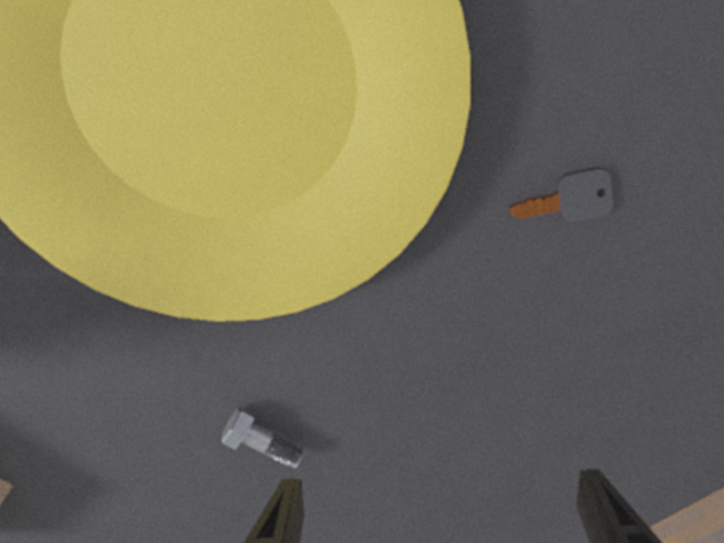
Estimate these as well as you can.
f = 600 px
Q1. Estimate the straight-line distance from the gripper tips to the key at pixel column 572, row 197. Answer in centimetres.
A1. 14.3 centimetres.

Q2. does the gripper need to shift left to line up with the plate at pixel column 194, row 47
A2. Yes.

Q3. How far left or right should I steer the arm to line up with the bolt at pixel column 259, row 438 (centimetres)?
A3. 7.3 centimetres left.

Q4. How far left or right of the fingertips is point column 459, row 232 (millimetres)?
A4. 19 millimetres right.

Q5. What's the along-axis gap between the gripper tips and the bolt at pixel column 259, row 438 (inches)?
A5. 4.8 inches.

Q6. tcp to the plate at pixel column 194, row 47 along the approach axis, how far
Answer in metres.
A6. 0.125 metres.

